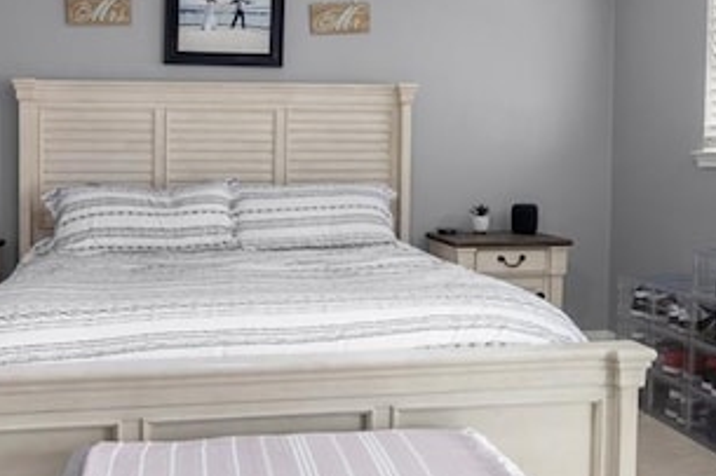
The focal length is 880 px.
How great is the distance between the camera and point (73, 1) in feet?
13.5

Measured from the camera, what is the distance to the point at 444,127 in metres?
4.64

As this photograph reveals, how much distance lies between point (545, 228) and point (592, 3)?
1208 millimetres

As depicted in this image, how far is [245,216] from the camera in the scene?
369 cm

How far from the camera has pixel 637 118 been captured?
463cm

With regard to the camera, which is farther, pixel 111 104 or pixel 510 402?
pixel 111 104

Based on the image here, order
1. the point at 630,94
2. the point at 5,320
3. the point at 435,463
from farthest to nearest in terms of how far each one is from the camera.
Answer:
the point at 630,94, the point at 5,320, the point at 435,463

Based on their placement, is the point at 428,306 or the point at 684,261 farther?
the point at 684,261

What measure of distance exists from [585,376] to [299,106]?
8.18 feet

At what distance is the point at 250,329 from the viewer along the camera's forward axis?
7.03 feet

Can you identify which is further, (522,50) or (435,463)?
(522,50)

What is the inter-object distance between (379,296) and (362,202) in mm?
1538

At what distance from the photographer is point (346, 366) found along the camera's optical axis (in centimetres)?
202

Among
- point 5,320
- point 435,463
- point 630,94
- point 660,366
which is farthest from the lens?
point 630,94

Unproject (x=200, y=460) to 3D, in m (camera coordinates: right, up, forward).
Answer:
(-0.31, -0.44, 1.69)

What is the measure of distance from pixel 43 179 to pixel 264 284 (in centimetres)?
198

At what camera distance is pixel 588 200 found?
4.87m

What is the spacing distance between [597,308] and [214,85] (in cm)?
239

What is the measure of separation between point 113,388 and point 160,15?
9.03ft

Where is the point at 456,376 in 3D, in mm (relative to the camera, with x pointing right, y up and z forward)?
(232, -333, 2108)

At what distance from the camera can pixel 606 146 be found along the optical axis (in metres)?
4.88

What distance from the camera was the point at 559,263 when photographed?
4315 millimetres

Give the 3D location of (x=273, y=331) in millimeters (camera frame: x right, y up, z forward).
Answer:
(-211, -233, 2143)
